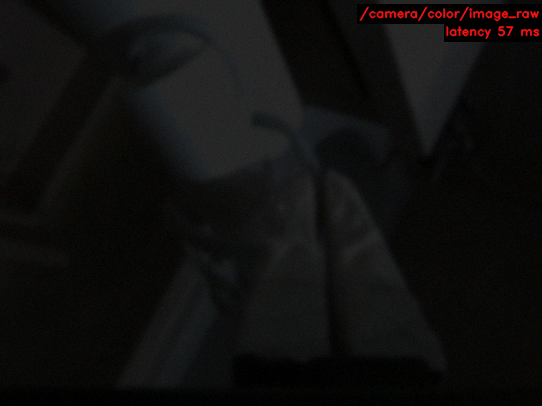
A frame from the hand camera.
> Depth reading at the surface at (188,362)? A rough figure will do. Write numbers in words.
six hundred twenty-one millimetres
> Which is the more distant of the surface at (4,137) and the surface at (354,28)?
the surface at (4,137)
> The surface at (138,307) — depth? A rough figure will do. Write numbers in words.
five hundred sixty-eight millimetres
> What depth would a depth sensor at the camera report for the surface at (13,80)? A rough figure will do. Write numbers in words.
five hundred sixty millimetres
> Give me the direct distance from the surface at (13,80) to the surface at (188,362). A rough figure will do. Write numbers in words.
five hundred twenty-six millimetres
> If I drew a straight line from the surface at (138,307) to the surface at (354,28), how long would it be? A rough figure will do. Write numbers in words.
four hundred ninety-seven millimetres
